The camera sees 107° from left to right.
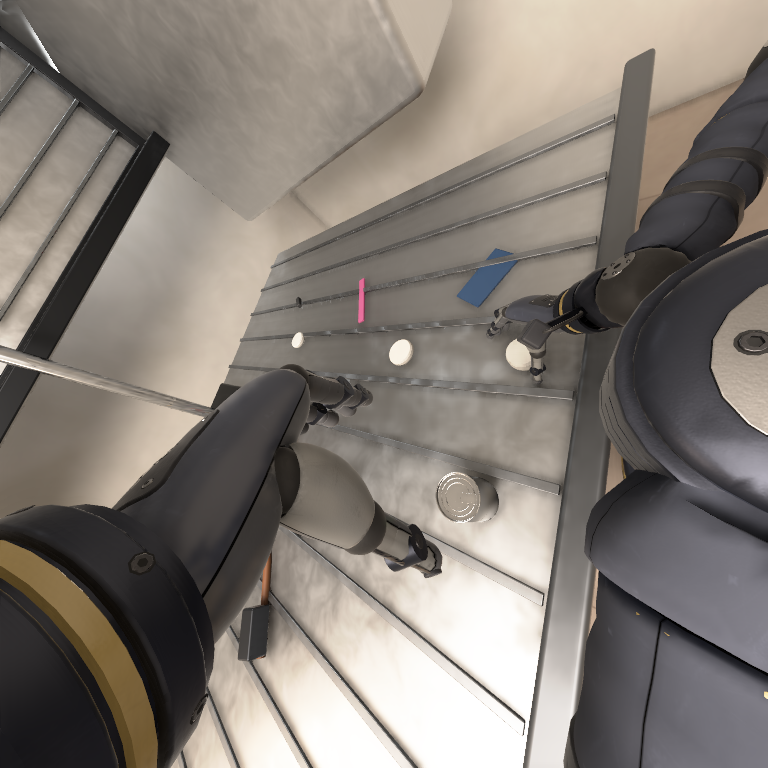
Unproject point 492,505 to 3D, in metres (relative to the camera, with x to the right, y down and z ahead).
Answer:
(0.165, 0.184, 0.426)

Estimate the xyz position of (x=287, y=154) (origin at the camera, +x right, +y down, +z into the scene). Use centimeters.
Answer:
(-35.4, -84.3, 103.1)

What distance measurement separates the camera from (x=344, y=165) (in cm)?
186.8

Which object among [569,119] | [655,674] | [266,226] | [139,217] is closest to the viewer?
[655,674]

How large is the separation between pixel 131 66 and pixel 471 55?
1282 millimetres

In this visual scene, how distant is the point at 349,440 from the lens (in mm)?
700

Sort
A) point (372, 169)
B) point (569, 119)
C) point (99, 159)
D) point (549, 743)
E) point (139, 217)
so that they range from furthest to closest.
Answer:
1. point (372, 169)
2. point (139, 217)
3. point (99, 159)
4. point (569, 119)
5. point (549, 743)

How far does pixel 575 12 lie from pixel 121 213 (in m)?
1.82

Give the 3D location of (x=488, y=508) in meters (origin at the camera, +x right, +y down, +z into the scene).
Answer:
(0.154, 0.184, 0.415)

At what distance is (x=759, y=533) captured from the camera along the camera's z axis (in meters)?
0.09

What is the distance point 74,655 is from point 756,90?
573 mm

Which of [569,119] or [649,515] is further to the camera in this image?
[569,119]

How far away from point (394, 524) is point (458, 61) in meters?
1.88

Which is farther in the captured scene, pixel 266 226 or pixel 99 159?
pixel 266 226

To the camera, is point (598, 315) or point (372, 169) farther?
point (372, 169)

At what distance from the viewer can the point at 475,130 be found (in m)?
1.46

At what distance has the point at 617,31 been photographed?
1.04 metres

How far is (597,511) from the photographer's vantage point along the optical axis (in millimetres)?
133

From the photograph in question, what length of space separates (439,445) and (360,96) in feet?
3.21

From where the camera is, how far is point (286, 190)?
47.23 inches

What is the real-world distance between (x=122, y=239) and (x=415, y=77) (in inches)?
67.11

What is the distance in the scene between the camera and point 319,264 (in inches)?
45.34

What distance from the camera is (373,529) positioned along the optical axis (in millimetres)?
113
